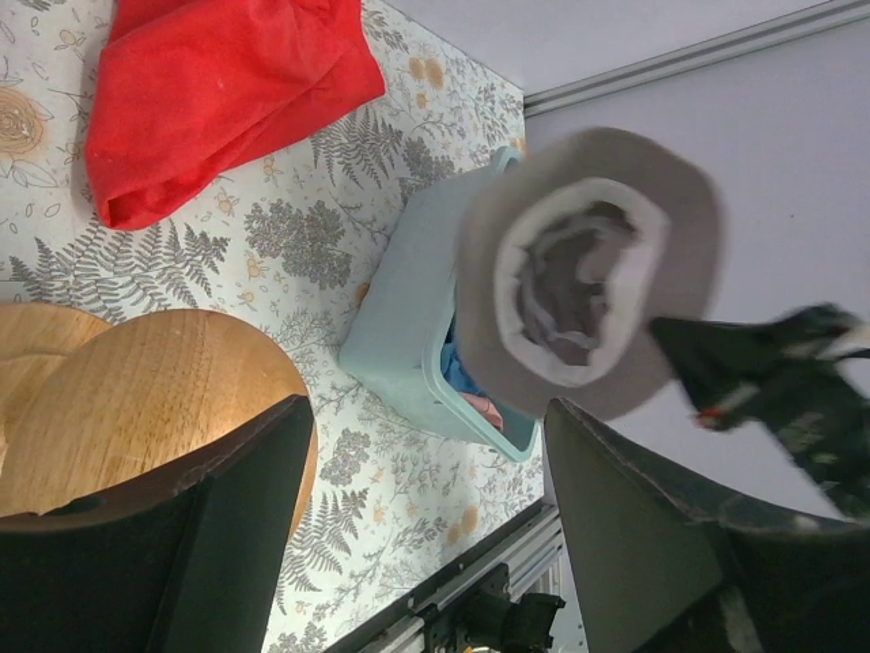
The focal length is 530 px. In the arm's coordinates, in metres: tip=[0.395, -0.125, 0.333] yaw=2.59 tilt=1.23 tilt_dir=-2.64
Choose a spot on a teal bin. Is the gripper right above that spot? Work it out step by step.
Teal bin: at (390, 350)
Where the gripper would land: (235, 394)
Gap right in the image ~ 0.256 m
Gap up in the image ~ 0.033 m
Image right, in the arm's axes = (cos(yaw), sin(yaw)) = (cos(2.59), sin(2.59)) = (-0.852, 0.524)
Image up, in the arm's axes = (-sin(yaw), cos(yaw)) = (-0.524, -0.852)
Move = gap right * image right + gap up * image up = 0.256 * (-0.852, 0.524) + 0.033 * (-0.524, -0.852) = (-0.235, 0.106) m
Goal = tip + move = (0.395, -0.125) + (-0.235, 0.106) = (0.160, -0.019) m
Length of the move = sqrt((-0.235)**2 + 0.106**2) = 0.258 m
Lined up (within 0.02 m)? 0.258 >= 0.02, so no
